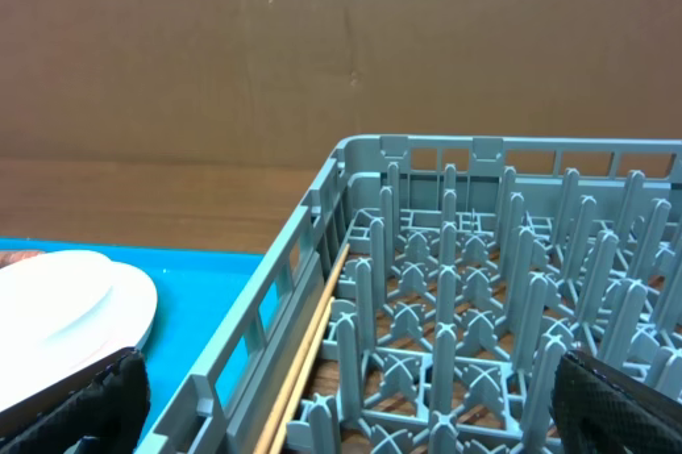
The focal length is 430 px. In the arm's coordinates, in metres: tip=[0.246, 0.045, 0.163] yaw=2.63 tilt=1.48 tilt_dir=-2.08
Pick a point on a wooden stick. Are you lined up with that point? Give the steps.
Wooden stick: at (304, 357)
Spot straight below the gripper: below the image
Gap right in the image ≈ -0.039 m
Gap up in the image ≈ 0.143 m
Image right, in the arm's axes = (cos(yaw), sin(yaw)) = (cos(2.63), sin(2.63)) = (-0.872, 0.490)
Image up, in the arm's axes = (-sin(yaw), cos(yaw)) = (-0.490, -0.872)
Move = gap right × image right + gap up × image up = -0.039 × (-0.872, 0.490) + 0.143 × (-0.490, -0.872) = (-0.036, -0.144) m
Target = tip + move = (0.246, 0.045) + (-0.036, -0.144) = (0.210, -0.099) m
Distance to move = √((-0.036)² + (-0.144)²) = 0.148 m
Lined up (within 0.02 m)? 0.148 ≥ 0.02, so no
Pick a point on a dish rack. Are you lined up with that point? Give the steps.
Dish rack: at (477, 287)
Spot straight below the gripper: below the image
Gap right in the image ≈ 0.097 m
Gap up in the image ≈ 0.211 m
Image right, in the arm's axes = (cos(yaw), sin(yaw)) = (cos(2.63), sin(2.63)) = (-0.872, 0.490)
Image up, in the arm's axes = (-sin(yaw), cos(yaw)) = (-0.490, -0.872)
Move = gap right × image right + gap up × image up = 0.097 × (-0.872, 0.490) + 0.211 × (-0.490, -0.872) = (-0.188, -0.136) m
Target = tip + move = (0.246, 0.045) + (-0.188, -0.136) = (0.058, -0.091) m
Distance to move = √((-0.188)² + (-0.136)²) = 0.232 m
Lined up (within 0.02 m)? 0.232 ≥ 0.02, so no
